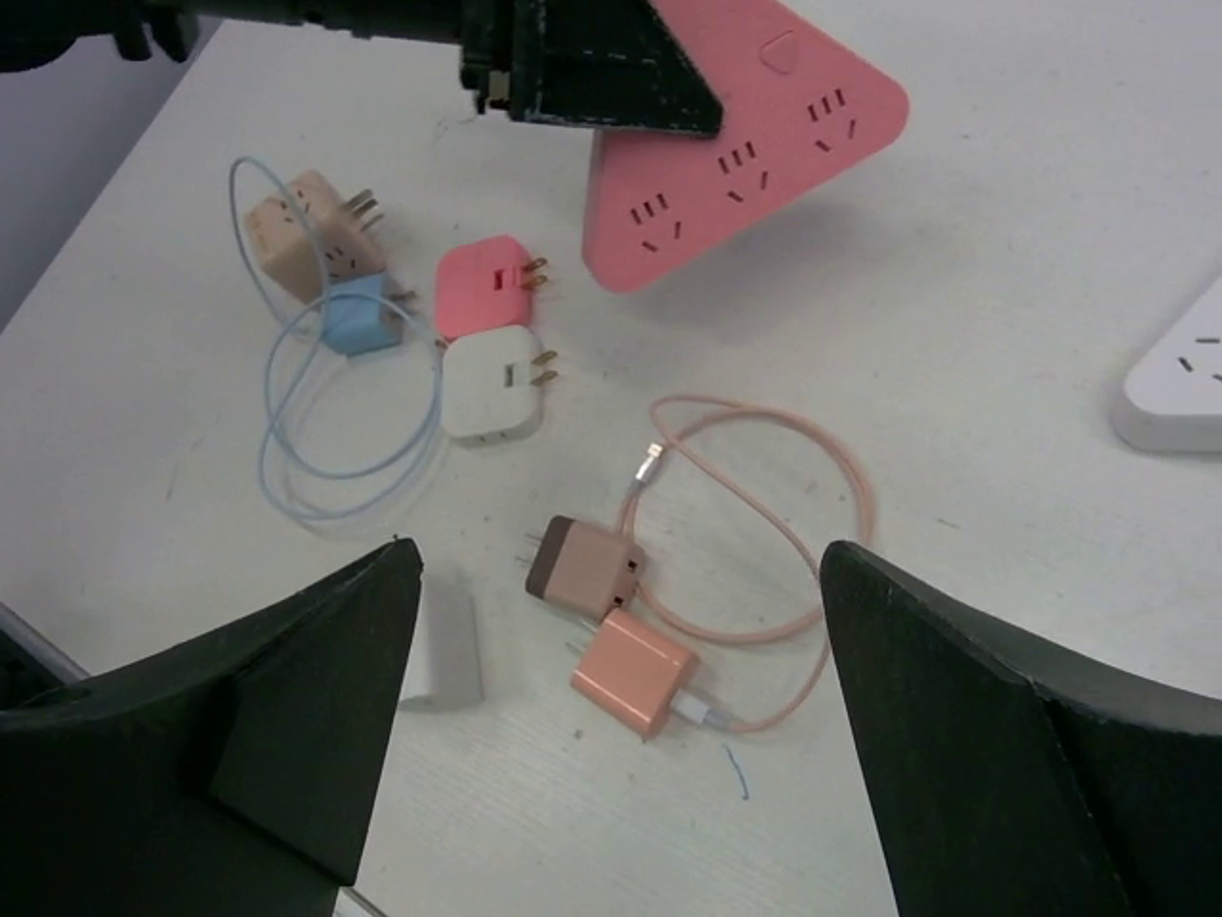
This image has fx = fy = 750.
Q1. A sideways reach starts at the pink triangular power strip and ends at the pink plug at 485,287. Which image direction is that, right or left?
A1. left

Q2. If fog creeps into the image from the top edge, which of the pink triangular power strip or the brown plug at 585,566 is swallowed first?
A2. the pink triangular power strip

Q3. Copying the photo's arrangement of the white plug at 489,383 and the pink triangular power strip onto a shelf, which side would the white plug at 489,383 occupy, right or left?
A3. left

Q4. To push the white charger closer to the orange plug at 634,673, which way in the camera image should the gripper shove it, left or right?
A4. right

